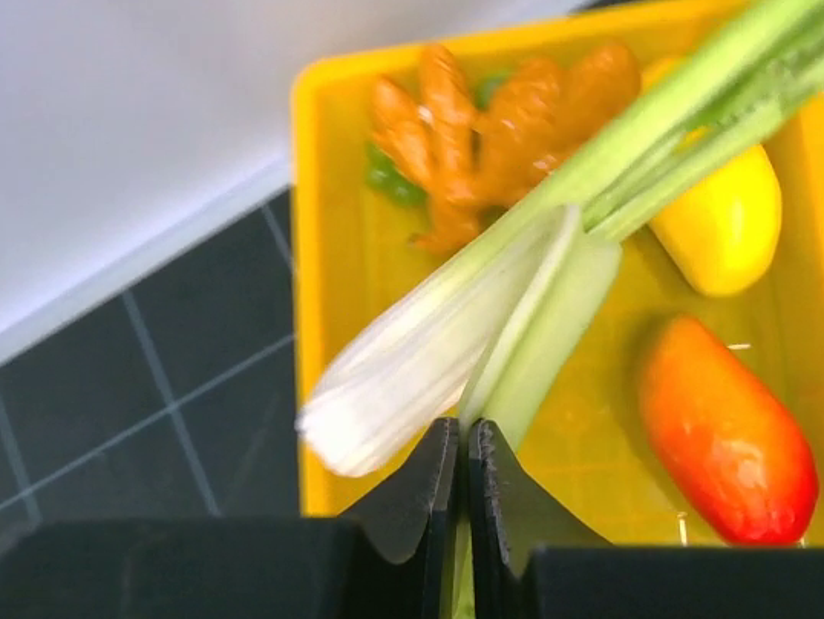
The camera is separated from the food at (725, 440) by 26 cm.
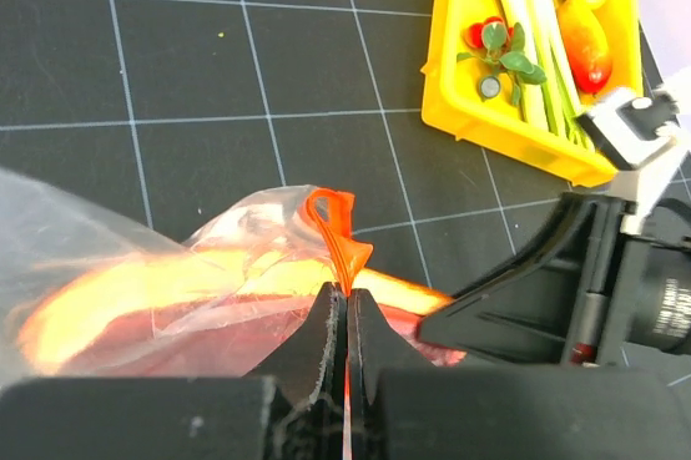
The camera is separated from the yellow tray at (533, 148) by 47 cm.
